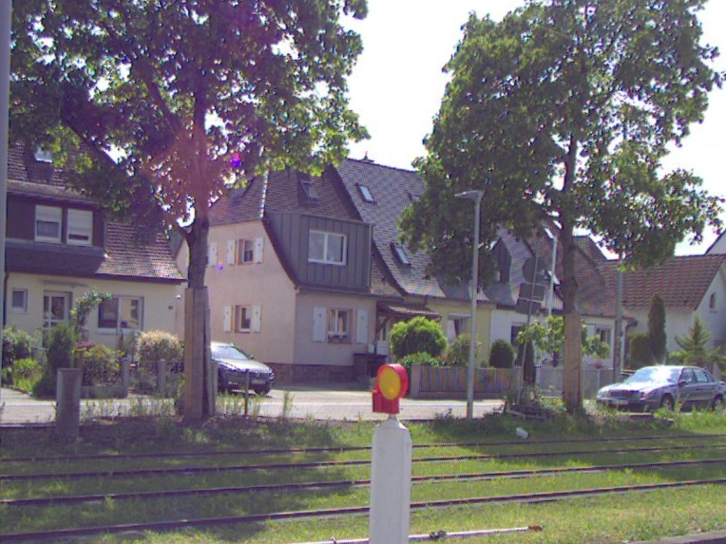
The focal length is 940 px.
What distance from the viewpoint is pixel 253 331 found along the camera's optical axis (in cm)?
3685

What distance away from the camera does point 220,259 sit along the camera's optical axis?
38.6m

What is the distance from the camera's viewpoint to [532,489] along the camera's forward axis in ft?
36.3

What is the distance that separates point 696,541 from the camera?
27.3 feet

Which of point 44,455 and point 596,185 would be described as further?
point 596,185

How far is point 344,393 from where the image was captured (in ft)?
91.9

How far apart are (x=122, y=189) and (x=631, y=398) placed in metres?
16.0

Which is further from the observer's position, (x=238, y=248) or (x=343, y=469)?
(x=238, y=248)

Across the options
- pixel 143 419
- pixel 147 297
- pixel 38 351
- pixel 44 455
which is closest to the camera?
pixel 44 455

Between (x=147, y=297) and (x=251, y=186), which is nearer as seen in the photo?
(x=147, y=297)

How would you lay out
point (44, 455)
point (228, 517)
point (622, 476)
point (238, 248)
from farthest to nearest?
1. point (238, 248)
2. point (622, 476)
3. point (44, 455)
4. point (228, 517)

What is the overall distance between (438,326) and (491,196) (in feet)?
64.7

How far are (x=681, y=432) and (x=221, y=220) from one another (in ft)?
72.6

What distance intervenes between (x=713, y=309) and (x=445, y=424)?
151 ft

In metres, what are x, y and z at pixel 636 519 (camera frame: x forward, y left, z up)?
(8.81, -2.42, -2.16)

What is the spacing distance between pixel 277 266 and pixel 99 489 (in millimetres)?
26833

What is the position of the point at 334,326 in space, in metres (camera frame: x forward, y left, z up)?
(37.28, 1.19, -2.04)

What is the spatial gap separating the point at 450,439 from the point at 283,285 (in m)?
19.6

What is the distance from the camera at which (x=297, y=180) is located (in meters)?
40.2

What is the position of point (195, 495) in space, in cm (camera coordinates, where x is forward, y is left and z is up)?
(923, 169, -217)

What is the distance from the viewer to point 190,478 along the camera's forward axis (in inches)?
405

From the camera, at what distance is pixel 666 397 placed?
2690cm

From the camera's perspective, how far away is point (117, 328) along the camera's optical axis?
99.8ft
